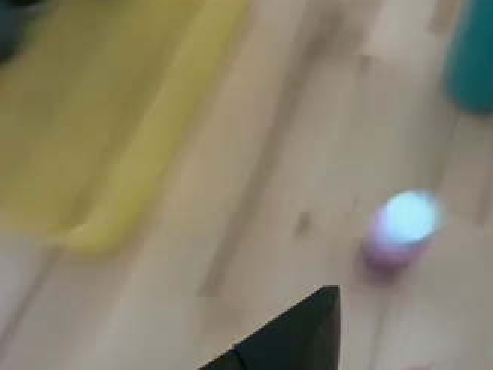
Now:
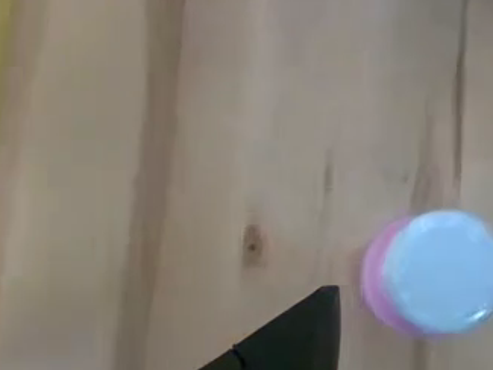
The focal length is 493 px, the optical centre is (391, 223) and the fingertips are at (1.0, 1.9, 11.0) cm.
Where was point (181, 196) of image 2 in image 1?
[272, 189]
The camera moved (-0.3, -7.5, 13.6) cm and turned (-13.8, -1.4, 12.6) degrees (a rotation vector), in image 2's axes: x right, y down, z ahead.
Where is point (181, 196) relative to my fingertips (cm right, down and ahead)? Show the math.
Same point in image 1: (272, 189)
Lens distortion: small
Without the rotation = (272, 189) rotated by (13.8, 1.4, -12.6) degrees = (262, 94)
Parallax in y = 94 - 196 = -102 px
Pixels from centre = 94 - 223 = -129 px
Depth = (focal length · move down - pixels from centre · move ahead) / parallax = (493 · (-7.5) - (-129) · 13.6) / (-102) = (-3697.5 - (-1754.4)) / (-102) = -1943.1 / (-102) = 19.1 cm
Right of the camera = (x - centre x) · depth / focal length = (181 - 391) · 19.1 / 493 = -8.1 cm
Down from the camera = (y - centre y) · depth / focal length = (196 - 223) · 19.1 / 493 = -1.0 cm
From the fingertips = (right, down, depth) - fingertips = (-8.1, -1.0, 19.1) - (1.0, 1.9, 11.0) = (-9.1, -2.9, 8.1) cm
Between the fingers? no
